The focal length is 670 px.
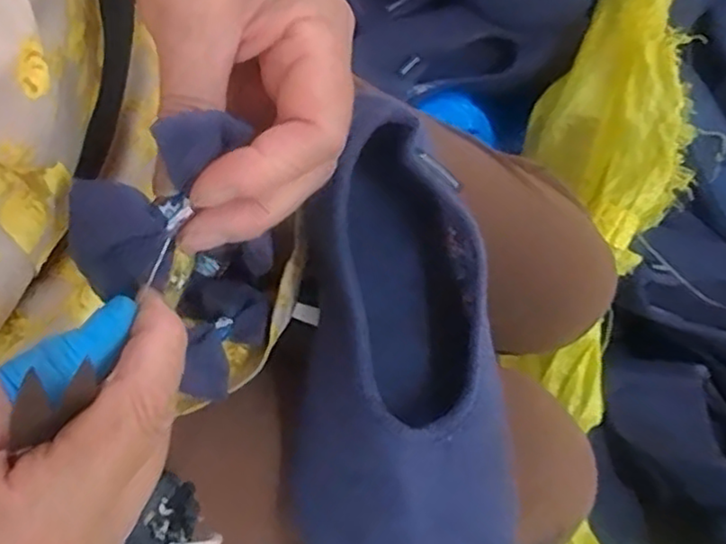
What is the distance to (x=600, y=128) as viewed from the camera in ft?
1.958

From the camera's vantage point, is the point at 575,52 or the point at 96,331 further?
the point at 575,52

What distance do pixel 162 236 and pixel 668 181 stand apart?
0.429 m

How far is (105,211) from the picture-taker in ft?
0.671

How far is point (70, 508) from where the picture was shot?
0.518ft

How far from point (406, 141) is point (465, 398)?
4.78 inches

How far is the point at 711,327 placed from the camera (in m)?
0.664

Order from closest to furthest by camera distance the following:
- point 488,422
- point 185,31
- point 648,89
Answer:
point 185,31 → point 488,422 → point 648,89

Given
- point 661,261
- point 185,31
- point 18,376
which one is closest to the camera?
point 18,376

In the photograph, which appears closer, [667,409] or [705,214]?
[667,409]

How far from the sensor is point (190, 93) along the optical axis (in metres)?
0.208

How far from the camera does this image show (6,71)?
170mm

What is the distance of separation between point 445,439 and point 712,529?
507 mm

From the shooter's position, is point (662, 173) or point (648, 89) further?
point (648, 89)

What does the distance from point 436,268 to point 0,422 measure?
23.6cm

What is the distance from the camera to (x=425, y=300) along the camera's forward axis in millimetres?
355

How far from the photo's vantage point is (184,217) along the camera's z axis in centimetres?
20.5

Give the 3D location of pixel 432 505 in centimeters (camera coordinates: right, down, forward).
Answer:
(2.7, 9.8, 30.4)

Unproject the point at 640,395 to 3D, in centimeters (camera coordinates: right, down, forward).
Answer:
(23.2, 10.2, 63.5)

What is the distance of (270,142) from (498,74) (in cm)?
53.3

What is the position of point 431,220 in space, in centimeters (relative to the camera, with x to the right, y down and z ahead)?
(3.4, -2.8, 35.8)

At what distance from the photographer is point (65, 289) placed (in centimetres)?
26.6

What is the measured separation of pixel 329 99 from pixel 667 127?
425 mm
